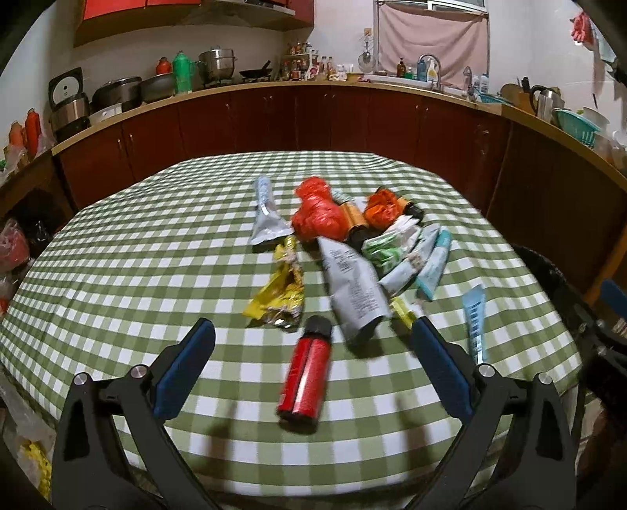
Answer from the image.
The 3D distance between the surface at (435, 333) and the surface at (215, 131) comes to 156.5 cm.
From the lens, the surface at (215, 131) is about 126.9 cm away.
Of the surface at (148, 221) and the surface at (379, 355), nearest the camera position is the surface at (379, 355).
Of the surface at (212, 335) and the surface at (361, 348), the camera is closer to the surface at (212, 335).
